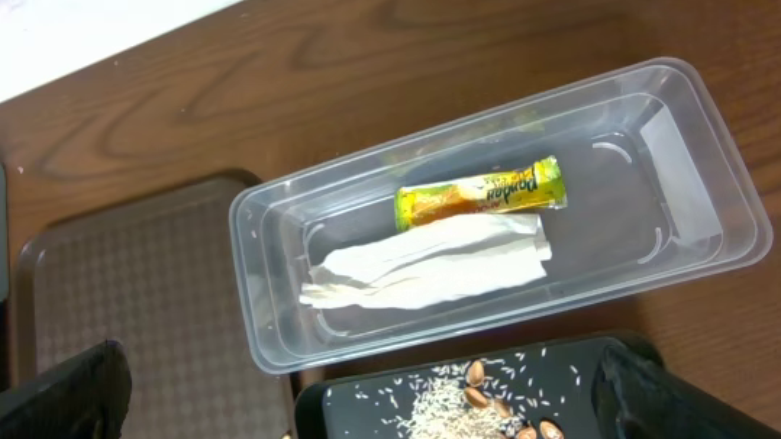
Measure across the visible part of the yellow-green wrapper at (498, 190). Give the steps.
Actual size ≈ 12.9 cm
Edge pixels: (395, 205), (562, 181)
Apparent size = √((562 − 395)² + (205 − 181)²) = 169 px
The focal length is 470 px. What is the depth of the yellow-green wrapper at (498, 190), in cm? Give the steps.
Distance from the camera = focal length × actual size ÷ apparent size = 470 × 12.9 ÷ 169 = 35.9 cm
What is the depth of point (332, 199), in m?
0.403
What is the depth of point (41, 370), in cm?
48.6
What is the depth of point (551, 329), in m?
0.364
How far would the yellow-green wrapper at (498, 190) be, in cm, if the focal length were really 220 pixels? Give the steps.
Distance from the camera = focal length × actual size ÷ apparent size = 220 × 12.9 ÷ 169 = 16.8 cm
